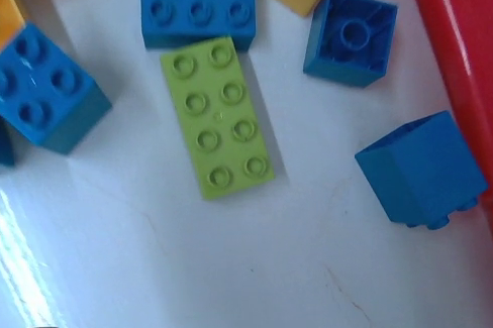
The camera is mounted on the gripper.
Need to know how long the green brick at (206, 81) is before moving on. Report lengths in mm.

64 millimetres.

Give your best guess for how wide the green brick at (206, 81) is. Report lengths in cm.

3.1 centimetres.

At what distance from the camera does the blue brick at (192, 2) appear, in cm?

16.1 centimetres.

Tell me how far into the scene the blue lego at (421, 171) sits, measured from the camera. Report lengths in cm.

16.6 centimetres.

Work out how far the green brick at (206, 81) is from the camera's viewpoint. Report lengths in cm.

16.6 centimetres.

